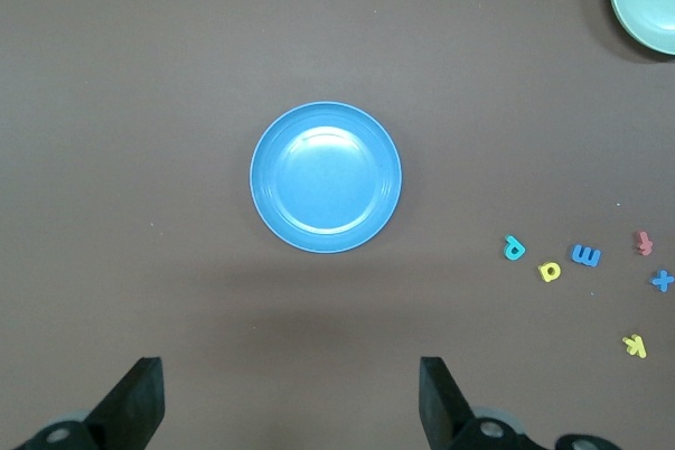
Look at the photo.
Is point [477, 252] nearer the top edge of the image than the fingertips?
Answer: yes
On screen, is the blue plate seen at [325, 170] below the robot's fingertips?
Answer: no
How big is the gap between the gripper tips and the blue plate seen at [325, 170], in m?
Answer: 0.43
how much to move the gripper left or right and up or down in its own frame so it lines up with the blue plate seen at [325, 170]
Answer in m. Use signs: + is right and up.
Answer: (0.02, 0.07)
